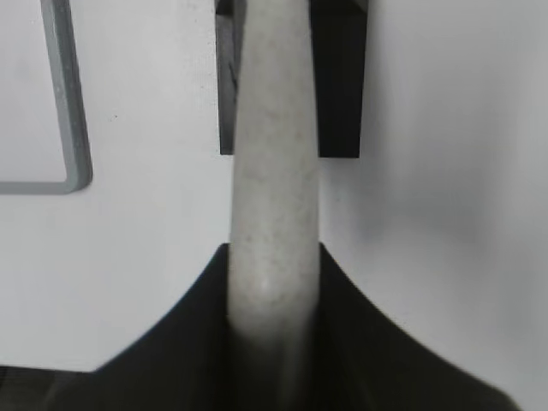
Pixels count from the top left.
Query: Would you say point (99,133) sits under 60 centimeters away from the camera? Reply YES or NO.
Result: YES
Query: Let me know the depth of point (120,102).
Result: 23.9 centimeters
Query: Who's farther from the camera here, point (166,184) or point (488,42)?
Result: point (166,184)
